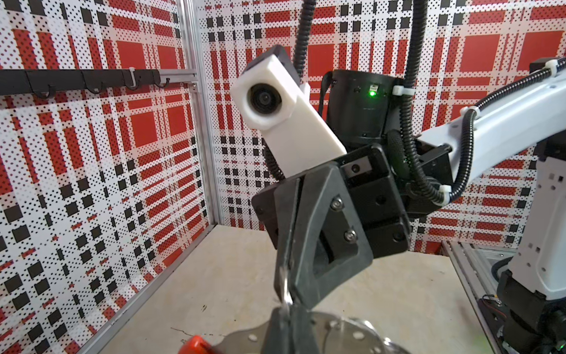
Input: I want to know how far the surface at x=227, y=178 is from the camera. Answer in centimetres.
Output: I'd say 86.8 centimetres.
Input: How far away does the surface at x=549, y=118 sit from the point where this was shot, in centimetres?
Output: I'd estimate 26.7 centimetres.
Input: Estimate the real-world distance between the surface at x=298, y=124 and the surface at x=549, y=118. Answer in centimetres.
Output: ~29.5 centimetres
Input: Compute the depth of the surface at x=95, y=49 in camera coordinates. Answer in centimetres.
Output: Looks like 48.6 centimetres.
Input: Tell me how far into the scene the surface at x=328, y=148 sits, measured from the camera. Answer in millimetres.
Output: That's 186 millimetres.
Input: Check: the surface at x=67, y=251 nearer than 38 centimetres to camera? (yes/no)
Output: no
